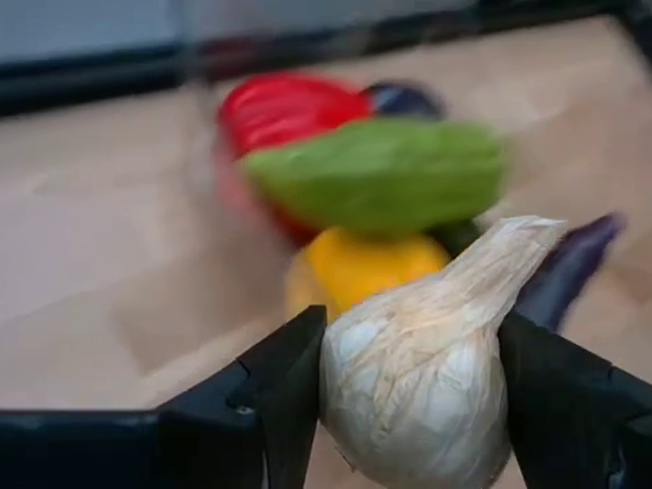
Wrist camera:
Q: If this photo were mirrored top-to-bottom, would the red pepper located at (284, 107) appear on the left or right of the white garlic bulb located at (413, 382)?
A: Left
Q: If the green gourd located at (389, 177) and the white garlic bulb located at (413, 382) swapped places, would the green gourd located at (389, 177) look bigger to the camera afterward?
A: Yes
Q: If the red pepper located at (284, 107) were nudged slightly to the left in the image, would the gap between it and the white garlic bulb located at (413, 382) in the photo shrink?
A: No
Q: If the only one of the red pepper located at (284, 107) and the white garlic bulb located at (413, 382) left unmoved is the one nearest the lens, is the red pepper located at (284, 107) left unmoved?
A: No
